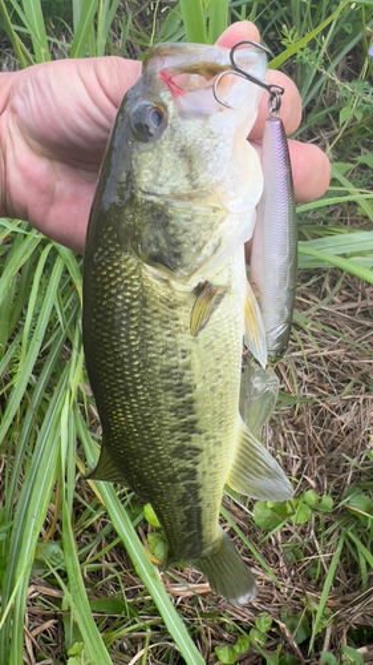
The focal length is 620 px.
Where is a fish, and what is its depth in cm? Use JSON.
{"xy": [178, 303], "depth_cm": 22.3}
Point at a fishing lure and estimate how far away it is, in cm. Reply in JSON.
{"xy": [272, 225], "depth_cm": 24.1}
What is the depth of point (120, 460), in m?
0.251
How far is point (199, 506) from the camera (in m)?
0.256
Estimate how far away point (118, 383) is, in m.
0.236
